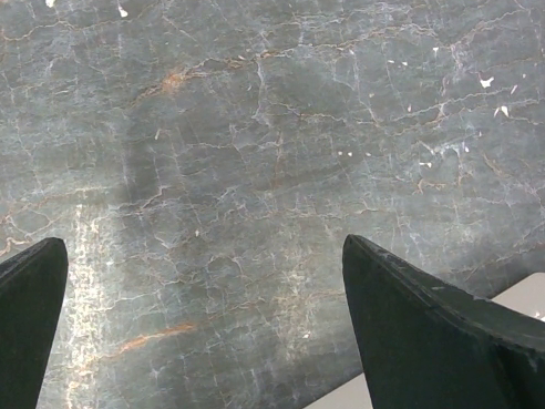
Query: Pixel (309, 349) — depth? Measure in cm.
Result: 34.9
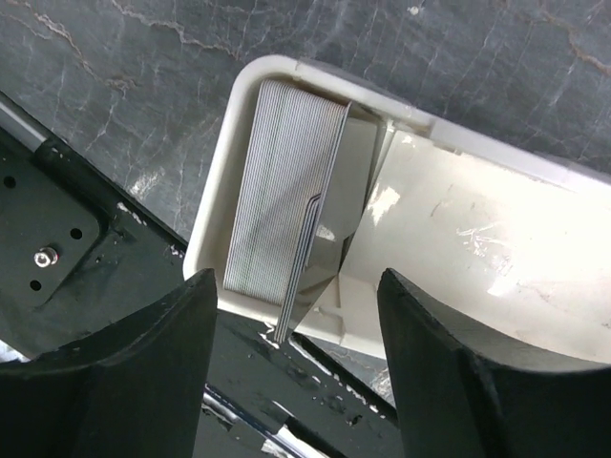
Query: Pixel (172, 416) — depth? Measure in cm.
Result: 9.5
